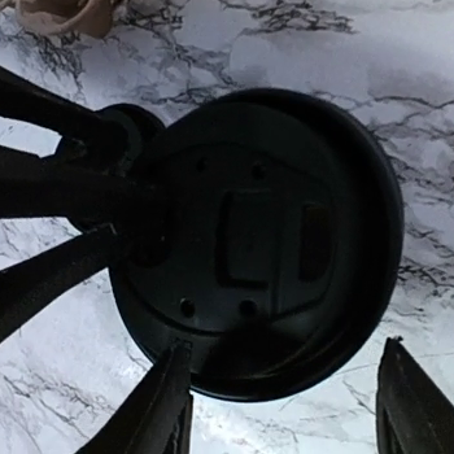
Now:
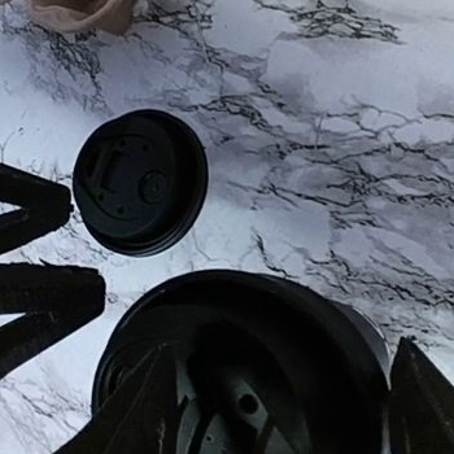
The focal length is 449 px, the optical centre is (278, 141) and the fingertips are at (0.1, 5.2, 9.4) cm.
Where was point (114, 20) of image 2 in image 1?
[94, 23]
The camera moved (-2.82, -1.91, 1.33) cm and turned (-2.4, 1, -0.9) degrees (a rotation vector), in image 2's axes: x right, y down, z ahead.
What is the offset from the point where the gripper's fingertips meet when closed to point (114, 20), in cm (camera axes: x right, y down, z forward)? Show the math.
Match in image 1: (94, 23)
Lens distortion: too large to triangulate
Depth by eye ~ 28.7 cm
Right of the camera ~ -11.3 cm
Down from the camera ~ -8.3 cm
From the fingertips = (right, down, depth) - fingertips = (-11.3, -8.3, 28.7) - (0.1, 5.2, 9.4) = (-11.4, -13.5, 19.3) cm
Is that point where the fingertips would close? no
